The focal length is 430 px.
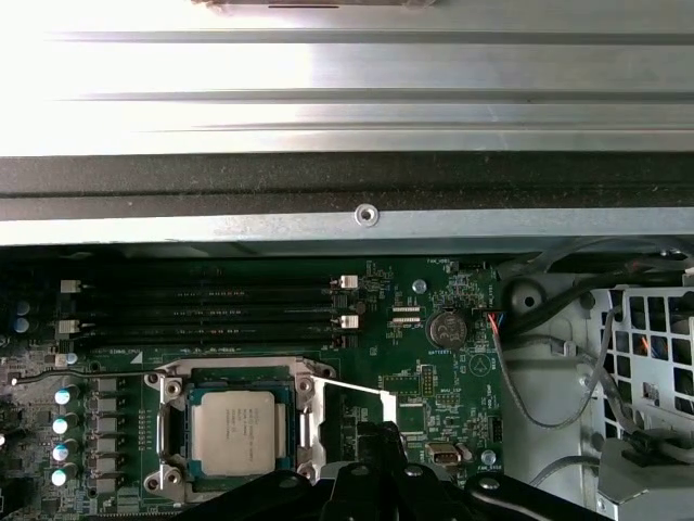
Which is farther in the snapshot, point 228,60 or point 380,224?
point 228,60

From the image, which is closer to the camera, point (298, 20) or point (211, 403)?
point (211, 403)

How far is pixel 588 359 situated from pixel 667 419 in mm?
55

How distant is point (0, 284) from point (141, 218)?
0.207 metres

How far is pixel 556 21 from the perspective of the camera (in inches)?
10.78

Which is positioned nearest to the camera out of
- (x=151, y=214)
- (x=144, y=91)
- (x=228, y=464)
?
(x=151, y=214)

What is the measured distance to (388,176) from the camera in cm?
9.0

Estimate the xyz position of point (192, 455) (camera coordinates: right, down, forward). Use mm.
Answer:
(-81, 99, 223)

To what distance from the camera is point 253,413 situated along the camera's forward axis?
224mm

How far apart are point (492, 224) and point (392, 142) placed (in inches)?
7.39

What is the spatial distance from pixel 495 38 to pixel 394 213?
0.241 m

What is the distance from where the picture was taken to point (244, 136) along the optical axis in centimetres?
26.4

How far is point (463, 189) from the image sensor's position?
0.302ft

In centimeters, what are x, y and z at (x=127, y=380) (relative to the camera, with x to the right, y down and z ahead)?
(-11.9, 6.2, 23.1)

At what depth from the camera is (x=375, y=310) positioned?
0.240 meters

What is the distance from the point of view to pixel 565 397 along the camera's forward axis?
0.254 meters

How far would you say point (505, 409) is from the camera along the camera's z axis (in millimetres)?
251

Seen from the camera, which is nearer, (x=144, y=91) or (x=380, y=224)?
(x=380, y=224)

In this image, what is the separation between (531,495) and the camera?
97 millimetres

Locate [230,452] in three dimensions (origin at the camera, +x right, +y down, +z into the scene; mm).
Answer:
(-61, 97, 222)

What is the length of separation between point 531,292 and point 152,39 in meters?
0.281

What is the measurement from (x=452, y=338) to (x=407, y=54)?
0.178 m

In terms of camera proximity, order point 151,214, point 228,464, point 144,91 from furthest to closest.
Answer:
1. point 144,91
2. point 228,464
3. point 151,214
